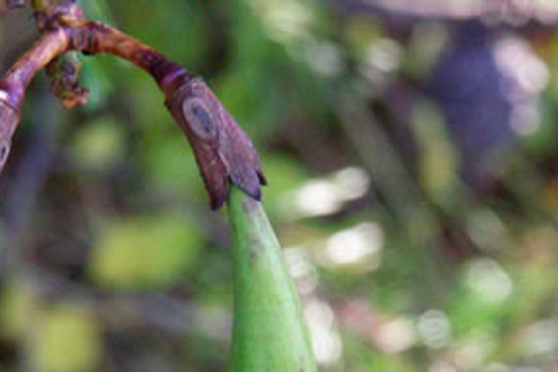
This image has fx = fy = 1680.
Q1. What's the depth to the brown stem at [130, 53]? (in m)
A1. 0.273 metres

Q2. In this picture, how far from the camera is the woody stem at [31, 64]? (in m)
A2. 0.267 metres

Q3. What's your best estimate of how long the brown stem at [130, 53] is? (in m)
A3. 0.021 metres

Q4. So how long's the woody stem at [31, 64]? (in m)
A4. 0.015 metres

